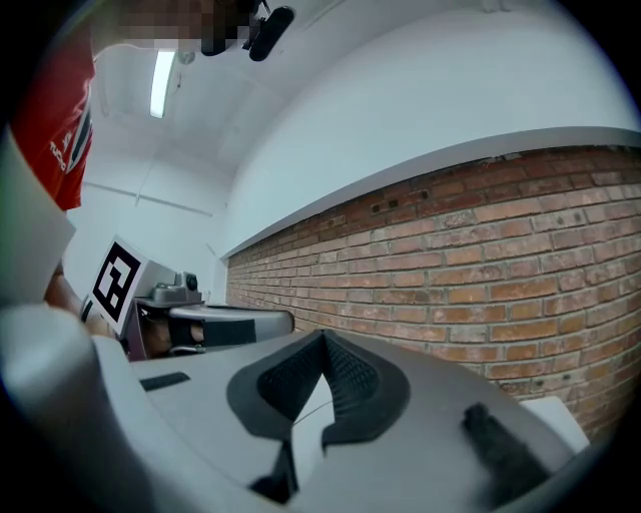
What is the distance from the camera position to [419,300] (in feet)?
1.43

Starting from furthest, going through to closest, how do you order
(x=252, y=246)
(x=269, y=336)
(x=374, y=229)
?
1. (x=252, y=246)
2. (x=374, y=229)
3. (x=269, y=336)

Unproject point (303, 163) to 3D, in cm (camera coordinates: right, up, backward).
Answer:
(-10.1, 53.2, -79.2)

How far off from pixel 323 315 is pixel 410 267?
17.75 inches

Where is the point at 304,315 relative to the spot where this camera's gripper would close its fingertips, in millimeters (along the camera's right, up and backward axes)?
(-83, -270, -686)

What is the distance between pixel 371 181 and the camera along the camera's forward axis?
1.685ft

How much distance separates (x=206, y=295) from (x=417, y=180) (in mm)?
2515

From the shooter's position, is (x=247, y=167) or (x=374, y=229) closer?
(x=374, y=229)

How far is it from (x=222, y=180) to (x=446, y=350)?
3.44 metres

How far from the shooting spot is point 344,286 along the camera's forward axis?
25.75 inches

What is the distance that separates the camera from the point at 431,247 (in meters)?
0.44

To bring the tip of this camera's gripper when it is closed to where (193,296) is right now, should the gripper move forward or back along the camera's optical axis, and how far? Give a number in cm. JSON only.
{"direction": "forward", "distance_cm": 3.6}

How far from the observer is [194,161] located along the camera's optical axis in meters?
1.99

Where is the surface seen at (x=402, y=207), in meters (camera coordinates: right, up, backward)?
(0.308, 0.184, -0.526)

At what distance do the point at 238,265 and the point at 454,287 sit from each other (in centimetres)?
202.3

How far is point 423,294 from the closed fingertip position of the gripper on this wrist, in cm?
47.3

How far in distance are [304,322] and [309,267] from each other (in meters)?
0.30

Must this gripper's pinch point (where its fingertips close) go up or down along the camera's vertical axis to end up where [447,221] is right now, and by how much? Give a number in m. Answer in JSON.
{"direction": "up", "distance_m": 0.165}

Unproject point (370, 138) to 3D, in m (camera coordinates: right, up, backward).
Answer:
(0.193, 0.466, -0.499)

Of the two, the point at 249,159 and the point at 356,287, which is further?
the point at 249,159

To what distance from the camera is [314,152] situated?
73.7 cm

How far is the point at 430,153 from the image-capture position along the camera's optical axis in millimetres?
346

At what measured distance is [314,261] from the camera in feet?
2.67

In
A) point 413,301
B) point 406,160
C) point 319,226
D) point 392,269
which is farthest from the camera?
point 319,226

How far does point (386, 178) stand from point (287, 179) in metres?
0.63

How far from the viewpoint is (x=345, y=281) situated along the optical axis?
654 millimetres

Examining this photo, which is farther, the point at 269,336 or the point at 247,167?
the point at 247,167
